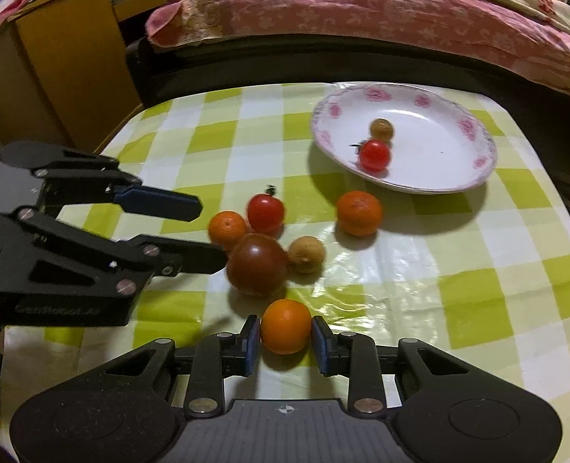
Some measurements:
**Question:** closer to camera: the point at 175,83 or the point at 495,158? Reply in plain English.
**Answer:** The point at 495,158 is nearer.

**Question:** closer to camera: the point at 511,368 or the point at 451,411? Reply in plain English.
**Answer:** The point at 451,411 is nearer.

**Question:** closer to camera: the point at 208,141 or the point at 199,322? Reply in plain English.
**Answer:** The point at 199,322 is nearer.

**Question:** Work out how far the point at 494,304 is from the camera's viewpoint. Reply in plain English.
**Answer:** Maybe 0.156 m.

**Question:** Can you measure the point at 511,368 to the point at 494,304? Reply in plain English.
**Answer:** Just about 0.049 m.

